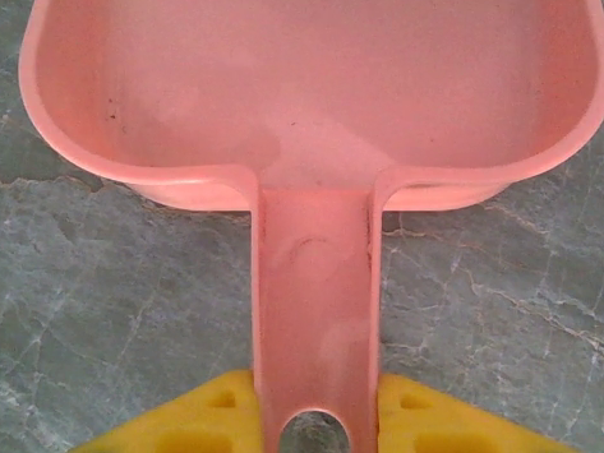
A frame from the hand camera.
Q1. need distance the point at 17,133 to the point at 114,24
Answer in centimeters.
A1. ~4.2 centimeters.

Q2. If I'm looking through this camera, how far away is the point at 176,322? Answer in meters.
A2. ~0.134 meters.

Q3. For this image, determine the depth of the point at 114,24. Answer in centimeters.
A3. ~14.5 centimeters.

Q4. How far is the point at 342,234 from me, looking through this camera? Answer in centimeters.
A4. ~9.6 centimeters.

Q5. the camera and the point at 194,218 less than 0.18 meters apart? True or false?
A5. True.

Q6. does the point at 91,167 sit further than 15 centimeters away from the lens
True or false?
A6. False.

